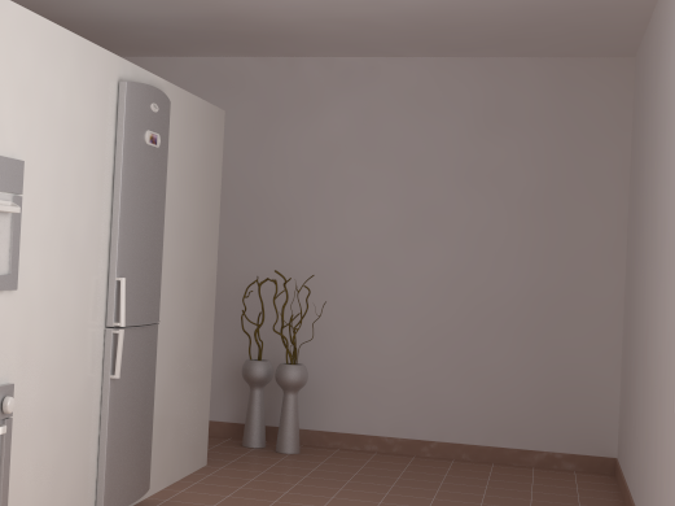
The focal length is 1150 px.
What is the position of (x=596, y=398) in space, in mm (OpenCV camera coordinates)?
(1543, 874, 7106)

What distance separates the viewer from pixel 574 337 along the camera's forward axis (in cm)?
713

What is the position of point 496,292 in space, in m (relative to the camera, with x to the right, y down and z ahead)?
(0.97, 0.24, 7.22)

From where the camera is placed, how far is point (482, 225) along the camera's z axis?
7240mm

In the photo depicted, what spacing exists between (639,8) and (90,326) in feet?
10.3

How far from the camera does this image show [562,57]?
718 cm

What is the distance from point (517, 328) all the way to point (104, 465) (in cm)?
320

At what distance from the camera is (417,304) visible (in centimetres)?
730

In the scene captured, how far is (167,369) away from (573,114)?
3059mm

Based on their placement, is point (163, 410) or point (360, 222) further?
point (360, 222)

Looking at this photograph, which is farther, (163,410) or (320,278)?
(320,278)

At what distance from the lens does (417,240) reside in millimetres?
7311

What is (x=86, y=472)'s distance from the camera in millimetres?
4680

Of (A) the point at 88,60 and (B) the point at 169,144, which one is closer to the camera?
(A) the point at 88,60

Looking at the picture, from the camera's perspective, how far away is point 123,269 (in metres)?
4.86

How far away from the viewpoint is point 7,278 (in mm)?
3859

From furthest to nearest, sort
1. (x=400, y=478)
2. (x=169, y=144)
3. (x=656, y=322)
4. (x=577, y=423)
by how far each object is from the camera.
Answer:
(x=577, y=423) → (x=400, y=478) → (x=169, y=144) → (x=656, y=322)

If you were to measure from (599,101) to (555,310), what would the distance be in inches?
50.8

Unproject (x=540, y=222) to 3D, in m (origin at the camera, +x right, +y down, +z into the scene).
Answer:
(1.23, -0.19, 7.18)

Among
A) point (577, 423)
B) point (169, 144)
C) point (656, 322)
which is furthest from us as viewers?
point (577, 423)

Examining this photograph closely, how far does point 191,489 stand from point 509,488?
1.79 meters

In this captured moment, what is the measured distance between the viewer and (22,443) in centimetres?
407

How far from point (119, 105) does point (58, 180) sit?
66 centimetres
